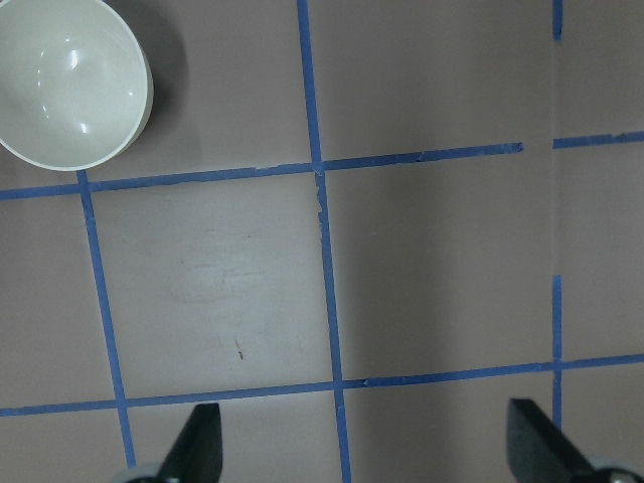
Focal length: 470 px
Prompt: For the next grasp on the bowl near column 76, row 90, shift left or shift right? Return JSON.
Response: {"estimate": "left"}

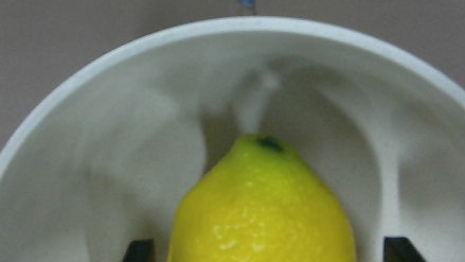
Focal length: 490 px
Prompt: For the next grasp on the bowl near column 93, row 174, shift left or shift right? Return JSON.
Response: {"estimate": "left"}

